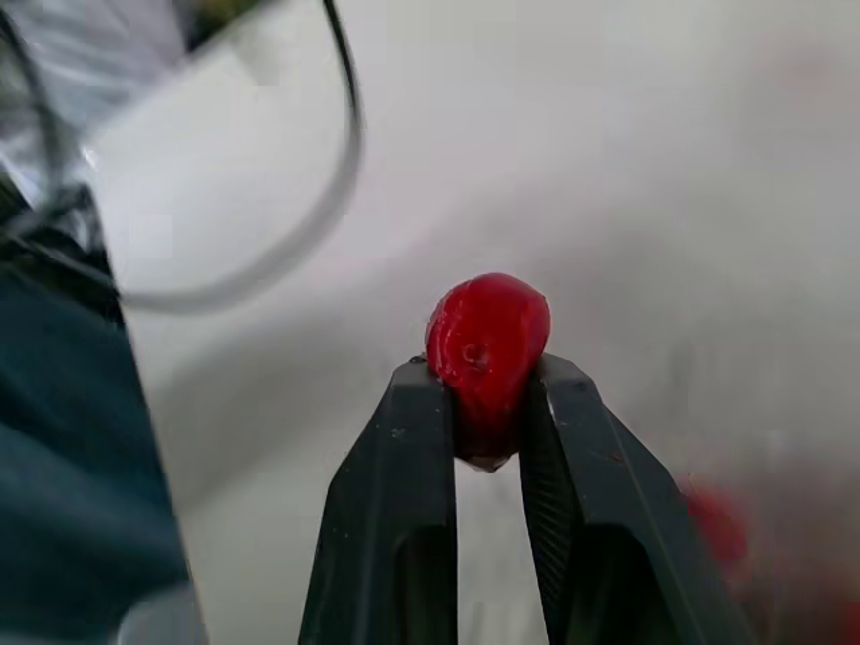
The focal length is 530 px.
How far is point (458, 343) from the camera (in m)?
0.080
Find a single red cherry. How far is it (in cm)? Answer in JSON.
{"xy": [485, 336], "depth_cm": 8.0}
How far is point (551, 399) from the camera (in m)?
0.073
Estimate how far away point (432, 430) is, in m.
0.068
